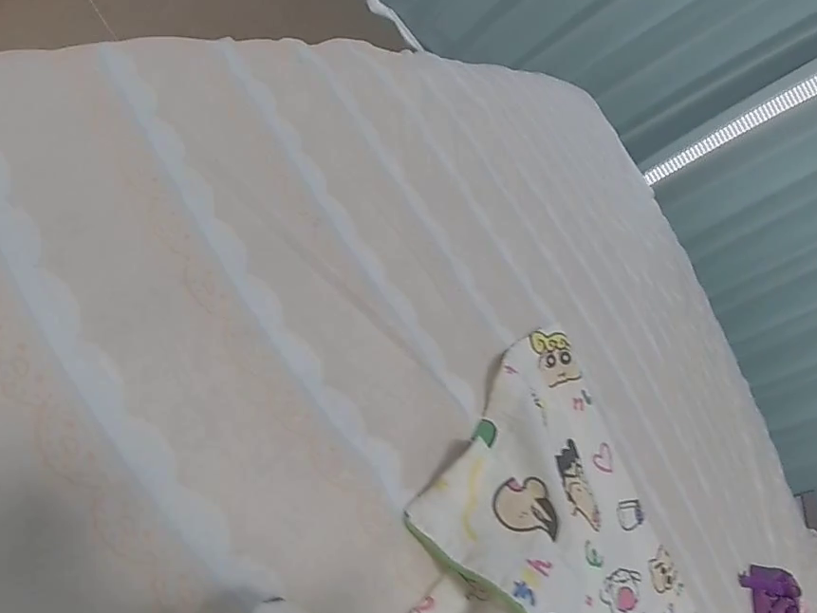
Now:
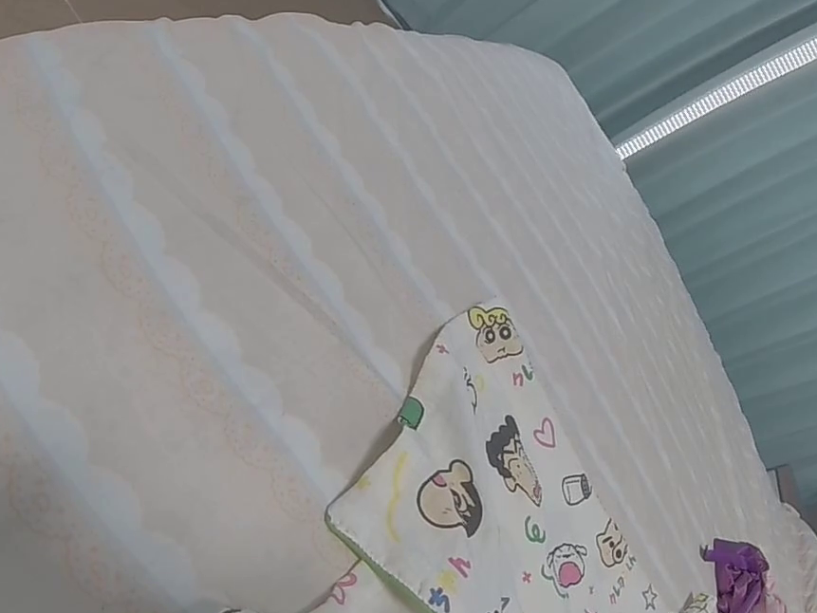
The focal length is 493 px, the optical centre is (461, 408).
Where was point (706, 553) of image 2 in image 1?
[743, 579]
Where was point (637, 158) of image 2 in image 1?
[664, 184]
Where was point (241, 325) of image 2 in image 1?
[322, 346]
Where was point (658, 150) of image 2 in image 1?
[684, 176]
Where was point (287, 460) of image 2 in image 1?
[371, 484]
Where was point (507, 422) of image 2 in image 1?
[569, 446]
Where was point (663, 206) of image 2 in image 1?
[690, 231]
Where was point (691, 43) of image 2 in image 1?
[715, 70]
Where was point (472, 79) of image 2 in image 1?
[513, 107]
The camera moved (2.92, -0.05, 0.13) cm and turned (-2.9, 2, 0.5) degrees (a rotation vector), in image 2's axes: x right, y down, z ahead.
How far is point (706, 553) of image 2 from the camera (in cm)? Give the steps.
Same point in image 1: (743, 579)
Lens distortion: too large to triangulate
Estimated depth ≈ 61.6 cm
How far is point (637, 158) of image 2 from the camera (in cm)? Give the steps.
Same point in image 1: (664, 184)
Lens distortion: too large to triangulate
Estimated depth ≈ 133.0 cm
